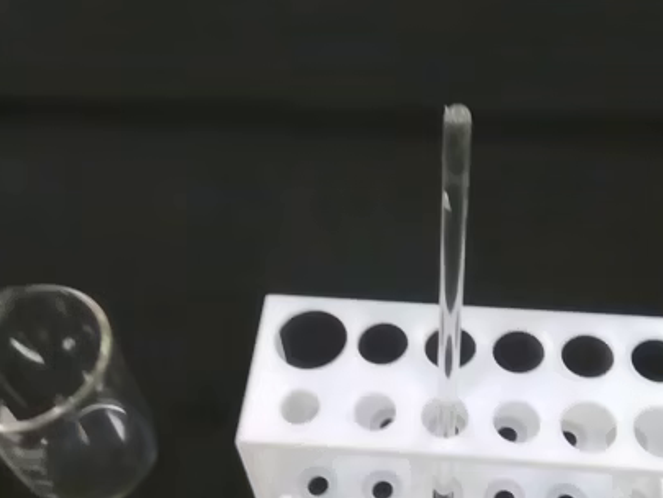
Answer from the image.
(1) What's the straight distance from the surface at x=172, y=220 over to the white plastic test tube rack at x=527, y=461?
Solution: approx 10.8 inches
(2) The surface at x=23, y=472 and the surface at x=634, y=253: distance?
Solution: ~12.9 inches
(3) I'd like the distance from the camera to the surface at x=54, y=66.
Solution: 26.0 inches.
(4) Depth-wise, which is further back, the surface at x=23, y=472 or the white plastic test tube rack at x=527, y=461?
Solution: It would be the surface at x=23, y=472.
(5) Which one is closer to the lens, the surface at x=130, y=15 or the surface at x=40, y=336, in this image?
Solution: That would be the surface at x=40, y=336.
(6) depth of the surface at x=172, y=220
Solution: Estimated at 22.8 inches.
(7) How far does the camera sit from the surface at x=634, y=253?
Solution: 21.3 inches, roughly.
